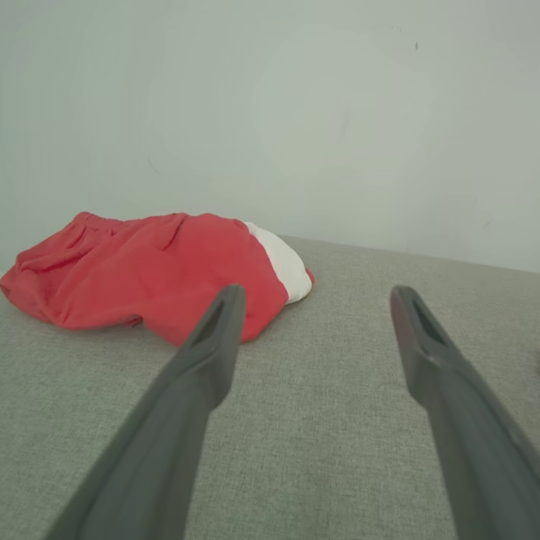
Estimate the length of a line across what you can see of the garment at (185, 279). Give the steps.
Physical size ≈ 26.9 cm
Edges: (1, 279), (312, 279)
Apparent size = 312 - 1 = 311 px
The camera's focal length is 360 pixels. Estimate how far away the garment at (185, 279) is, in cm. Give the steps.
Distance from the camera = focal length × physical size / apparent size = 360 × 26.9 / 311 = 31.1 cm
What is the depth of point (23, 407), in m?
0.216
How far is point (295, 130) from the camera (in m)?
0.574
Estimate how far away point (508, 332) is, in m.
0.319
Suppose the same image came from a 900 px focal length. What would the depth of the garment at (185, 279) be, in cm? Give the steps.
Distance from the camera = focal length × physical size / apparent size = 900 × 26.9 / 311 = 77.8 cm
